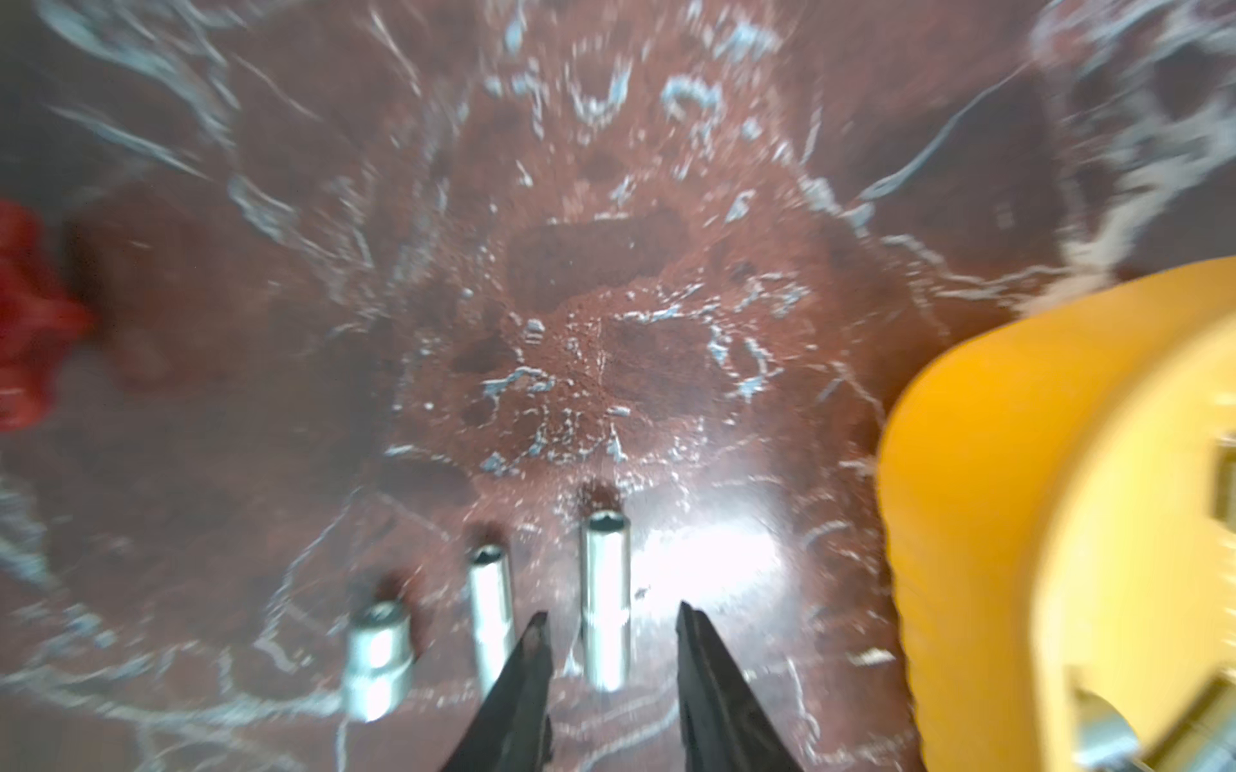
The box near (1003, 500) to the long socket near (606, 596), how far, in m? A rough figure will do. It's about 0.10 m.
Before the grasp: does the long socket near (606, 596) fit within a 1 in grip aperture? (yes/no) yes
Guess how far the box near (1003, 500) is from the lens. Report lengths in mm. Depth: 88 mm.
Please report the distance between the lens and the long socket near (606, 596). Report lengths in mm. Around 128 mm.
